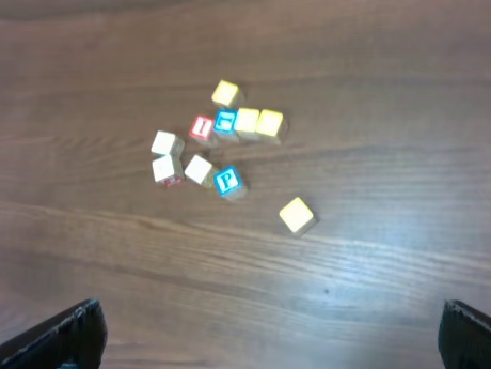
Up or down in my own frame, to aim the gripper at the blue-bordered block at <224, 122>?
down
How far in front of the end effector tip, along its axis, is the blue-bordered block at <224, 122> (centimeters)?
38.2 cm
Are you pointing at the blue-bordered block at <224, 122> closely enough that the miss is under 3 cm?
no
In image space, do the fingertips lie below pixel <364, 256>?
yes
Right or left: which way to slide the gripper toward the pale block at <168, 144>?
left
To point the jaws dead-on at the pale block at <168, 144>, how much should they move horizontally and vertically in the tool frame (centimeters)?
14.3 cm to the left, 6.9 cm down
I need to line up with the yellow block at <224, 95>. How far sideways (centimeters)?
6.4 cm to the left
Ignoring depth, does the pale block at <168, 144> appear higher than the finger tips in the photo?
yes
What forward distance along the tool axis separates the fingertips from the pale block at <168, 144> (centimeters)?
38.7 cm
